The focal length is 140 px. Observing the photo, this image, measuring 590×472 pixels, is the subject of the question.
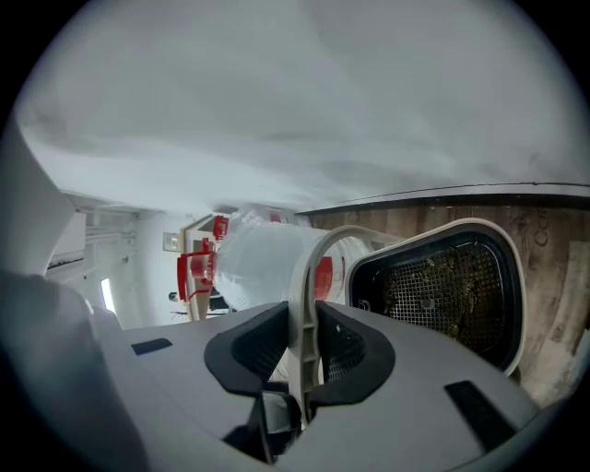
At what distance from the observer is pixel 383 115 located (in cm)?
9.4

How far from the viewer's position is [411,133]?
0.333ft

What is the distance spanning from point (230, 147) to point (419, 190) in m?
0.355

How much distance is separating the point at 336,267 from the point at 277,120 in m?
0.320

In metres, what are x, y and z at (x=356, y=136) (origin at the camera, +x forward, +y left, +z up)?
(0.135, -0.063, 0.111)

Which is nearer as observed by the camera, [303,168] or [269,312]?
[269,312]

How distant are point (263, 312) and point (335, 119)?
0.594 feet

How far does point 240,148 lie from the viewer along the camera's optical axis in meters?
0.190

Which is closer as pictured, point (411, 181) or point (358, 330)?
point (358, 330)

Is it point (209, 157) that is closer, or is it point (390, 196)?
point (209, 157)

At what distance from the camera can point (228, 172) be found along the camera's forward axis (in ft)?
0.963

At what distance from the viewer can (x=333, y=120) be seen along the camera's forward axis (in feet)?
0.383

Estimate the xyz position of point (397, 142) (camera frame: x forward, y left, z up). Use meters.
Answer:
(0.123, -0.110, 0.104)

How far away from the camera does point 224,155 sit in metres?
0.210

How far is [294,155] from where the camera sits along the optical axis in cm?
20.1

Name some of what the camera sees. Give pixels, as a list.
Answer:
- black mesh [443, 286]
- container [433, 230]

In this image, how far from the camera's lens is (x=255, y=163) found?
0.242m

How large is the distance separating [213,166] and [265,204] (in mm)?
389
